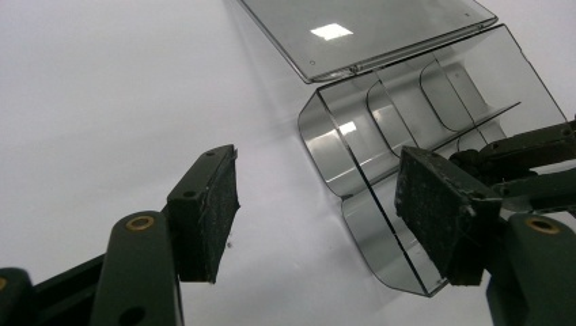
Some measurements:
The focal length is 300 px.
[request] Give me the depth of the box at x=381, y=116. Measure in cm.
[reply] 22.0 centimeters
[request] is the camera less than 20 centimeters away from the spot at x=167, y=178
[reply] Yes
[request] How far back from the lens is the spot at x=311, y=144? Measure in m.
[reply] 0.188 meters
